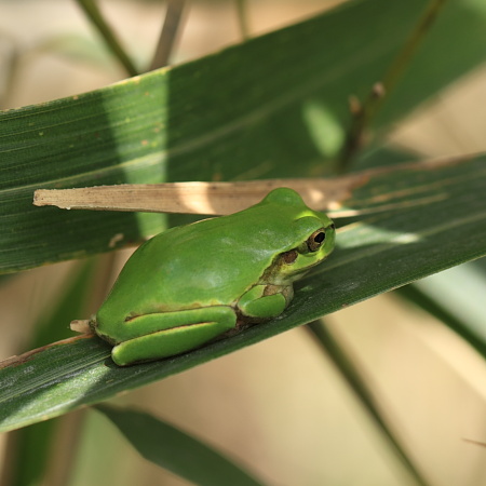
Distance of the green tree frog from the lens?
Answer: about 13 cm
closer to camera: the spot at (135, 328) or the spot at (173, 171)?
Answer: the spot at (135, 328)
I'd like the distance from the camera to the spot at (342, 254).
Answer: about 14 cm
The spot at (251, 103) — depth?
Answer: about 16 cm
